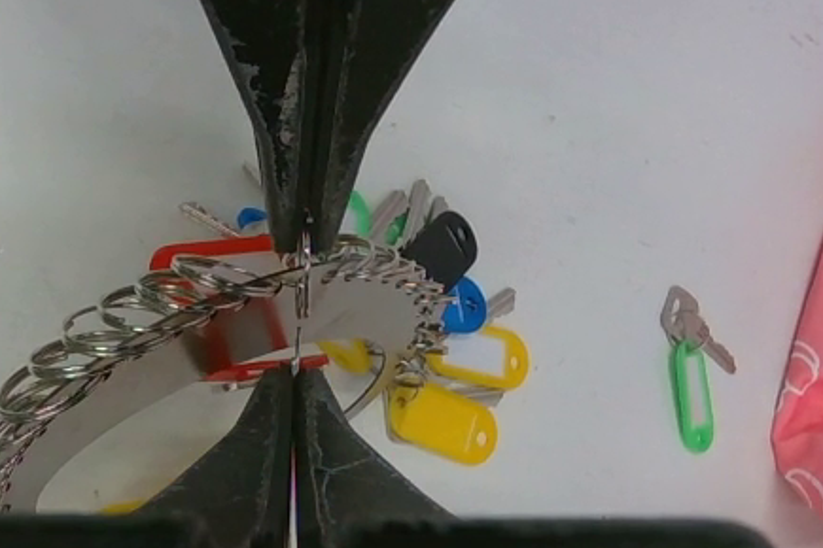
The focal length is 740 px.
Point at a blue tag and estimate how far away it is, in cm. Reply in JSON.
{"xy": [466, 314], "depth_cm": 26.3}
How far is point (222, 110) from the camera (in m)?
0.237
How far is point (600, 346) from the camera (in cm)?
30.0
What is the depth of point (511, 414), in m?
0.275
